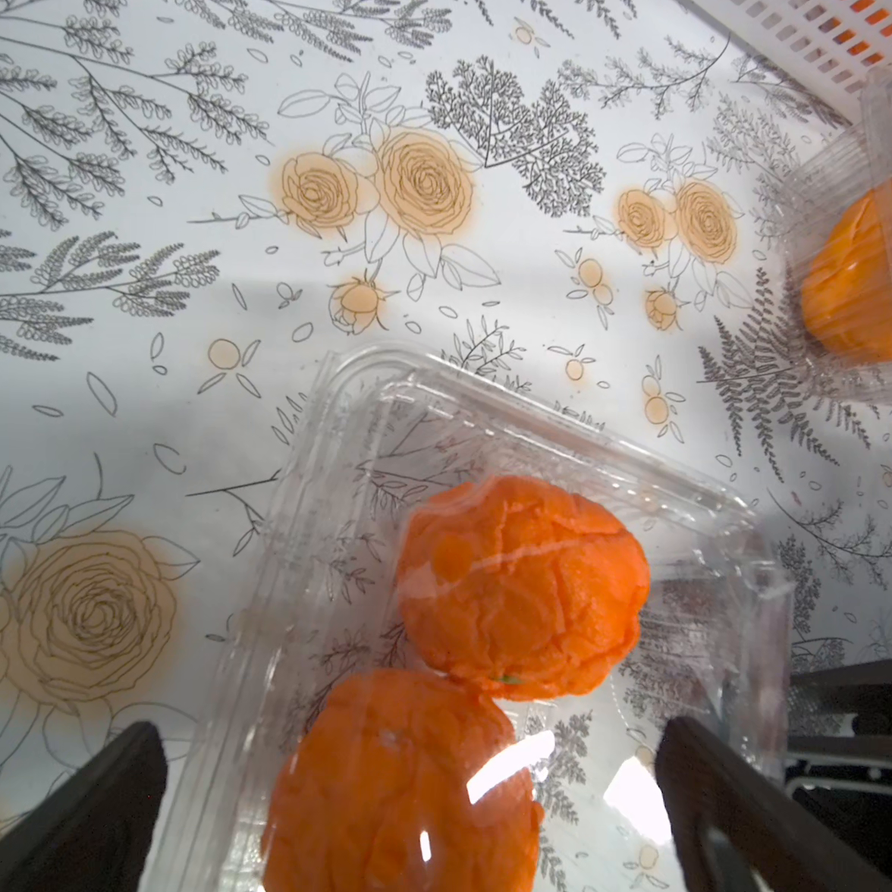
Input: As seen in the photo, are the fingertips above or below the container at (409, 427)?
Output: Below.
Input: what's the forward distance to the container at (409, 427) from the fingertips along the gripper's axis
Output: 9.8 centimetres.
